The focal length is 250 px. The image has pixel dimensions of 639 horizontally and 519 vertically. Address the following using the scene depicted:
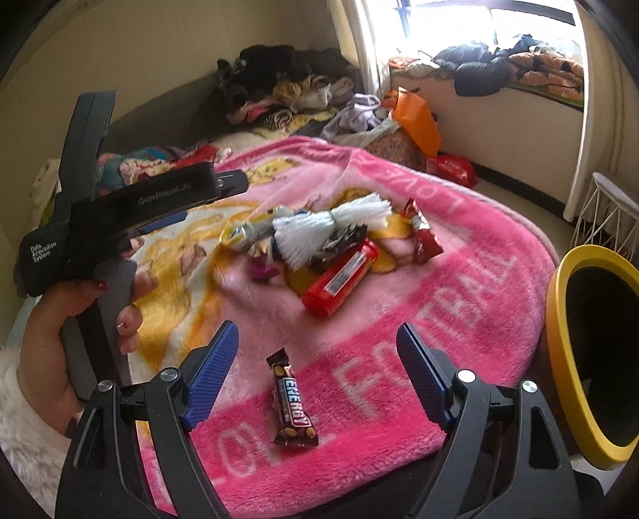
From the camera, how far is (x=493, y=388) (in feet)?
0.208

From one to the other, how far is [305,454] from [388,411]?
0.067m

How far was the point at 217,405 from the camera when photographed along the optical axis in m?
0.172

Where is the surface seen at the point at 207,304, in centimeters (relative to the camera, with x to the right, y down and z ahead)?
(-12.6, 4.8, 25.7)

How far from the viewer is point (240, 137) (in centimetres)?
130.1

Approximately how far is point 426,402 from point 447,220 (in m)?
0.275

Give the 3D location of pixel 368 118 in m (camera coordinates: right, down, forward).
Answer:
(0.290, -0.843, 1.237)

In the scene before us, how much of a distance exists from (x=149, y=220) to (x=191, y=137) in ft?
6.890

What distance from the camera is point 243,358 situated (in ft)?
0.674

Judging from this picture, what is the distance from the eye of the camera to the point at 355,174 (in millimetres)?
399

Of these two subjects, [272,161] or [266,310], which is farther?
[272,161]

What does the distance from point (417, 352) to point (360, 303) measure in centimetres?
13.6

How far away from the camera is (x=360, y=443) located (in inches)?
5.19

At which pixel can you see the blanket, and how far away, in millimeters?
(459, 280), 217 millimeters

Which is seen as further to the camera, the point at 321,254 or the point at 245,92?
the point at 245,92

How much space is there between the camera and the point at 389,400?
153 mm

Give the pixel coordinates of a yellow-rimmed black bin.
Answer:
(590, 351)

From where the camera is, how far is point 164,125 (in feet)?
4.918

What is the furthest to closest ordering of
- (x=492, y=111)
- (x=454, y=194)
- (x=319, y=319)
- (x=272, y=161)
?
(x=492, y=111), (x=272, y=161), (x=454, y=194), (x=319, y=319)
